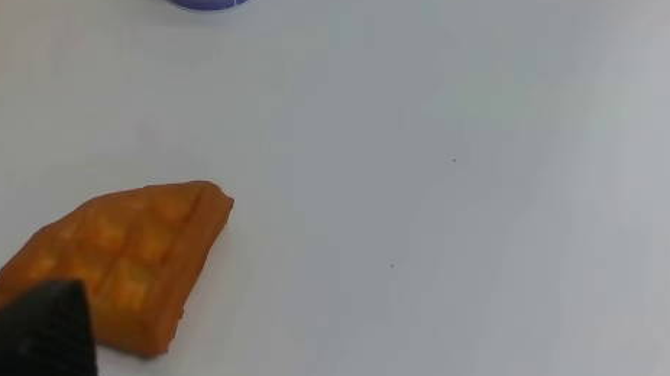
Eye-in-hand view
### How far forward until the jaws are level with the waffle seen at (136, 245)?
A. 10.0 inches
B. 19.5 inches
A

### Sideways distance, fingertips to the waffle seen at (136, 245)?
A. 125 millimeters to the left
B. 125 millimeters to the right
A

